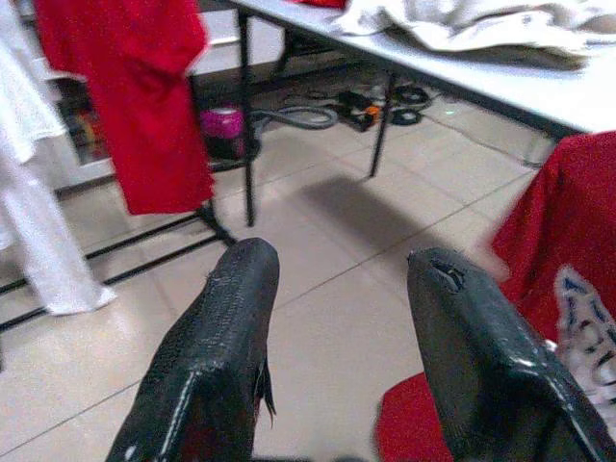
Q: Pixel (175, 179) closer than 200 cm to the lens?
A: Yes.
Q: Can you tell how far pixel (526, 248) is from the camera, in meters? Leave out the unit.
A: 0.432
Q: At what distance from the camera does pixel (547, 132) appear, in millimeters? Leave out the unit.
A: 419
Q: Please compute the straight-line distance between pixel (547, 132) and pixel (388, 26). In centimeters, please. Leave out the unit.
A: 33.5
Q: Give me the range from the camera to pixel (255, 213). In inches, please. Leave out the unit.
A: 52.9
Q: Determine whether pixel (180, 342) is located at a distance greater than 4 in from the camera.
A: No.
